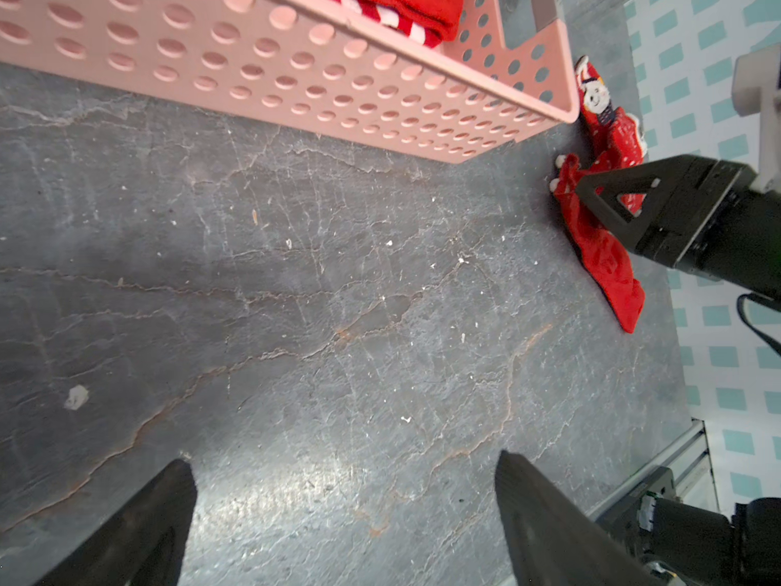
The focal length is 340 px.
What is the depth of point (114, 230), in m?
0.139
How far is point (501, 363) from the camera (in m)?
0.272
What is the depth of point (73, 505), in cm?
12.2
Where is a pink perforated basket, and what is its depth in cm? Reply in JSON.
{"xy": [271, 55], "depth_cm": 13.1}
